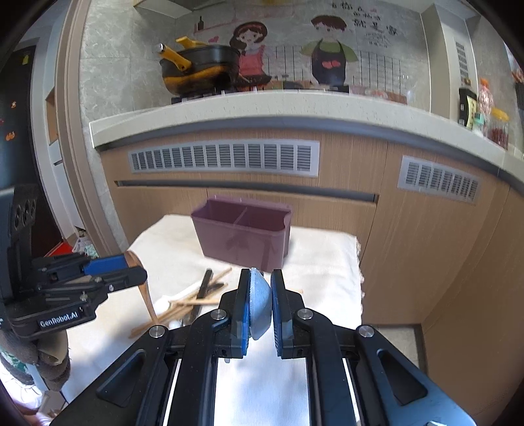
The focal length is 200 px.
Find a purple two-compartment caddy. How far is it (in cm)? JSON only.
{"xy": [243, 239], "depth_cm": 35.4}
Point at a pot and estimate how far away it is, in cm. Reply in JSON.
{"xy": [199, 72], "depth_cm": 51.4}
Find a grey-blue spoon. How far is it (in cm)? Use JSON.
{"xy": [260, 304], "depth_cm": 9.9}
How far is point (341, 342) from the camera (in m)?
0.06
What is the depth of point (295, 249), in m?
0.44
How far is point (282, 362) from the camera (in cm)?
23.0
